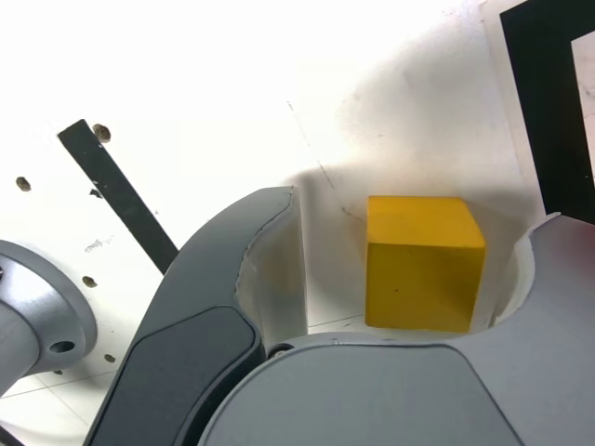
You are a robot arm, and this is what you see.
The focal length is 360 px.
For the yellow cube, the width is 0.039 meters.
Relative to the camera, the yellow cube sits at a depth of 0.127 meters.
